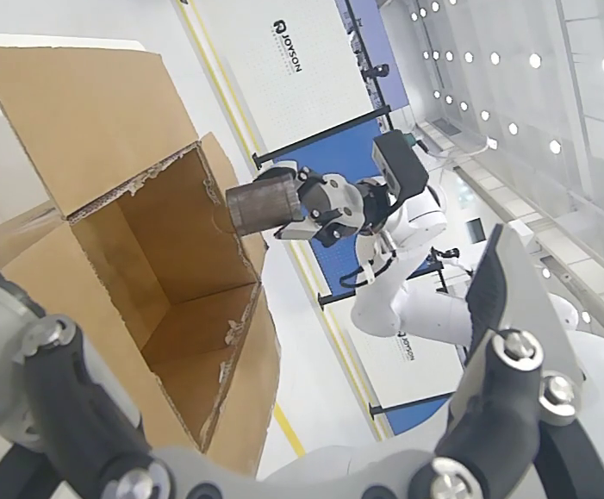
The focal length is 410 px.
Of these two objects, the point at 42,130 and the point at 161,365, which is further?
the point at 161,365

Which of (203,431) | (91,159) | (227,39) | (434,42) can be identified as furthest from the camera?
(434,42)

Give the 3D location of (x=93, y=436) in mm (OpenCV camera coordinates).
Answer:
(-36, 32, 71)

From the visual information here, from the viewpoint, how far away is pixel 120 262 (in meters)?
0.566

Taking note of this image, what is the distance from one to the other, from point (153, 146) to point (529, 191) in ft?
26.075

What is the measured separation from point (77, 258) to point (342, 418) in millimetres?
3451

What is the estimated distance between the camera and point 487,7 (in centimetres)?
648.7

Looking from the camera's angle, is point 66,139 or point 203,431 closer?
point 66,139

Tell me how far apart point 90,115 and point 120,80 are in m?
0.076

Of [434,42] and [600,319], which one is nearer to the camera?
[600,319]

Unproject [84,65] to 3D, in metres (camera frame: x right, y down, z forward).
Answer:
(-0.184, -0.155, 0.330)

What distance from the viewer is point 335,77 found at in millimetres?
2991

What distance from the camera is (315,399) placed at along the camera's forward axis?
304.4cm

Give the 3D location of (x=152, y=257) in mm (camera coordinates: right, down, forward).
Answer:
(-231, 12, 634)

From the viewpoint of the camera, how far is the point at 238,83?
3115 millimetres

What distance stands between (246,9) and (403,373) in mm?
3353

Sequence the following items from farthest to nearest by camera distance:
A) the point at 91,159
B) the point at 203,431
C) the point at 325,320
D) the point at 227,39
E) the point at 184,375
the point at 325,320 > the point at 227,39 > the point at 184,375 > the point at 203,431 > the point at 91,159

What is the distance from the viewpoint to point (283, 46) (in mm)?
2940

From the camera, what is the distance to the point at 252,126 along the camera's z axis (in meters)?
3.258

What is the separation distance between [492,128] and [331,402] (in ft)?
20.746

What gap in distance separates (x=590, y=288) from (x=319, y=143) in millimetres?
4754

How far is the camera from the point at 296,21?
2853 mm

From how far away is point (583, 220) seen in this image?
244.86 inches
